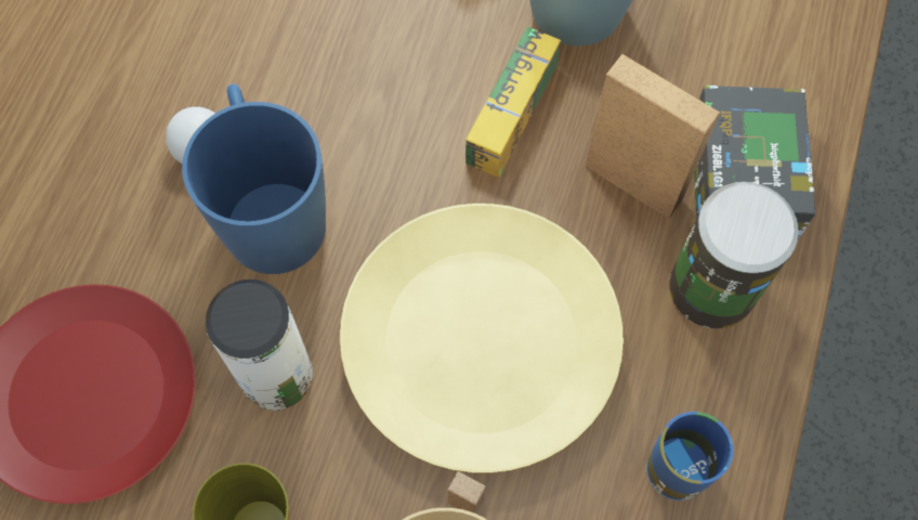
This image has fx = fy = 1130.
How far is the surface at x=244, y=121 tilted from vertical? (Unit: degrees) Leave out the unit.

3

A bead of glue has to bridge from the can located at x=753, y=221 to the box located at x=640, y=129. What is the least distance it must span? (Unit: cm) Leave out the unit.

3

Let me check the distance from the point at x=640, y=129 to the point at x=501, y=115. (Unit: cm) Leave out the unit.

12

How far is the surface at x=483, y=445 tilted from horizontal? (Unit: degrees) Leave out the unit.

29

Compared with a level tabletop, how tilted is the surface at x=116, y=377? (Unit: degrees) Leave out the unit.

0

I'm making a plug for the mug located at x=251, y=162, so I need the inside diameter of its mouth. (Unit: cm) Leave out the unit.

9

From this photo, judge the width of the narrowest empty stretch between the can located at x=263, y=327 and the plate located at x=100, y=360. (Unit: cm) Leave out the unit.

3

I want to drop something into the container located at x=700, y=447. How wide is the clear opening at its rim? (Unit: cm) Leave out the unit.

4

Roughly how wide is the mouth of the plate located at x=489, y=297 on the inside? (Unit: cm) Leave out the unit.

20

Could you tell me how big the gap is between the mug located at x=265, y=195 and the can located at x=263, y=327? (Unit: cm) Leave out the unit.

5

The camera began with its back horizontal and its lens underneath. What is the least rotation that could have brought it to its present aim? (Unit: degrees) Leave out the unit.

22

